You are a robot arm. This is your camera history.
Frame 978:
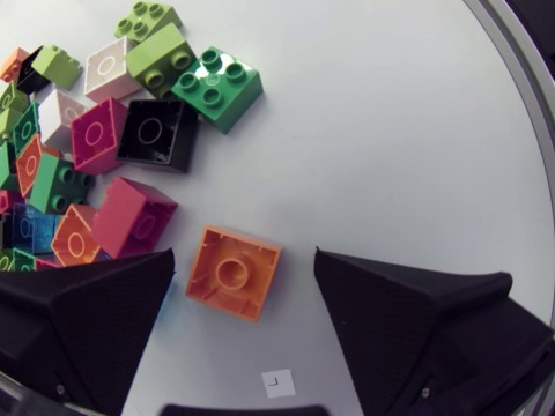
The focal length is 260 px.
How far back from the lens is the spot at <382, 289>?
2.6 inches
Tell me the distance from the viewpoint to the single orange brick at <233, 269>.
4.1 inches
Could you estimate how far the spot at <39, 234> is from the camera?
4.6 inches
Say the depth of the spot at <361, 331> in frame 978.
3.0 inches
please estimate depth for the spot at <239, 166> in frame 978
4.9 inches
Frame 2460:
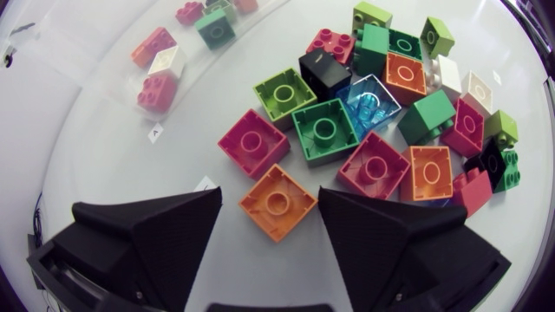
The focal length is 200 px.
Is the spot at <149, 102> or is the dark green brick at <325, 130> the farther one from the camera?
the spot at <149, 102>
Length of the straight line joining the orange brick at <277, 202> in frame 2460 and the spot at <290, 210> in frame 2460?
0.3 inches
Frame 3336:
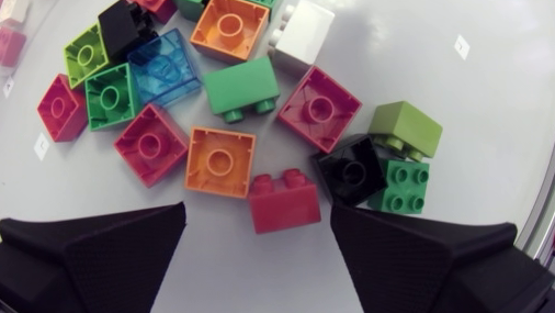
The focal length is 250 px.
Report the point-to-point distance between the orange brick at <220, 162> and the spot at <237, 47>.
2.5 inches
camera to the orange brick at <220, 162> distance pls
4.8 inches
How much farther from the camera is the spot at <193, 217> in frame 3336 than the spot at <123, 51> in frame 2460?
1.7 inches
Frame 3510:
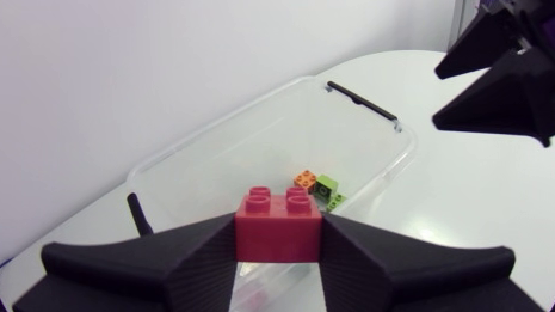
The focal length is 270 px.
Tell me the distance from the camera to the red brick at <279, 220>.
3.9 inches
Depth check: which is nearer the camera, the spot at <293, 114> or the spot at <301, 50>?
the spot at <293, 114>
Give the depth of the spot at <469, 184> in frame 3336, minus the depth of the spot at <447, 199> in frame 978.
1.5 inches
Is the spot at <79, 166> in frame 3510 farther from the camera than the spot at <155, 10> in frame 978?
yes
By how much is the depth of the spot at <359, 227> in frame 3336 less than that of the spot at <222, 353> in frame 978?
1.1 inches
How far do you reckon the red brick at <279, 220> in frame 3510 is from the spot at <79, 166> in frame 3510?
20.6 inches
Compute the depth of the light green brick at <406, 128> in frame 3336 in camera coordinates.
4.5 inches
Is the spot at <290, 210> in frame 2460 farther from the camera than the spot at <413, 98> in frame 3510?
no
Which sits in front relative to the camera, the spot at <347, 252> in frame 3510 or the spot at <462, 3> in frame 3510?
the spot at <347, 252> in frame 3510
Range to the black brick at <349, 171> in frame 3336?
5.1 inches
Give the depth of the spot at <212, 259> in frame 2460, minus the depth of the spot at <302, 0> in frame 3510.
-17.4 inches
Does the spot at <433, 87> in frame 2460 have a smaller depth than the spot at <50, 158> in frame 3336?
yes
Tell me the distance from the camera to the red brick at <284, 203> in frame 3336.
4.4 inches
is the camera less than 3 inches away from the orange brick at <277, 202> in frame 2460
no
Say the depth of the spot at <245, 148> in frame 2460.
4.5 inches
